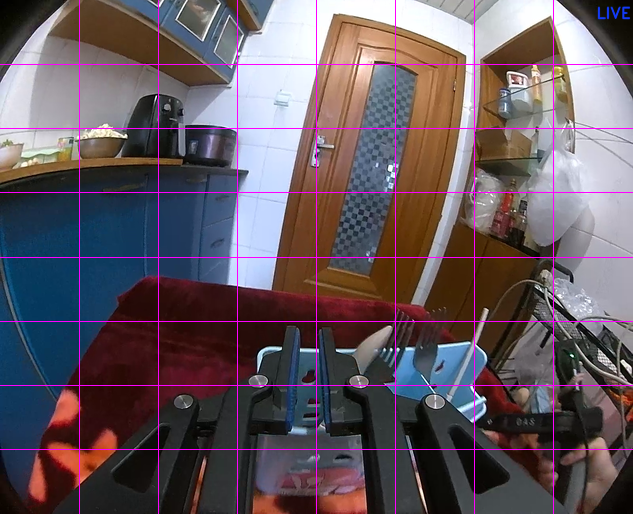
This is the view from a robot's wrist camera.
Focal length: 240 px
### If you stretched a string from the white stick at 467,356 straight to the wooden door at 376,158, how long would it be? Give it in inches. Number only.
49.0

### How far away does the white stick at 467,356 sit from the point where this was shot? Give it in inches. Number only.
7.1

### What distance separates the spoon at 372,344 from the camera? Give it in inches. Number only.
5.4

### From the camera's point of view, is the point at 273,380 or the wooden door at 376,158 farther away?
wooden door at 376,158

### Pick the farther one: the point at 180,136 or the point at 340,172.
point at 340,172

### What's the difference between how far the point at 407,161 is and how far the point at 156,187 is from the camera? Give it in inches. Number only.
22.9

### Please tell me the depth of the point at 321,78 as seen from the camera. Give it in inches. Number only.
40.9

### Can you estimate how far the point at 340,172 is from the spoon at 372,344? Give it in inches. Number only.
48.8

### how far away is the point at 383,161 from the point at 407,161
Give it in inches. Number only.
5.4

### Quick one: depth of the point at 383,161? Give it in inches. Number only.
47.1

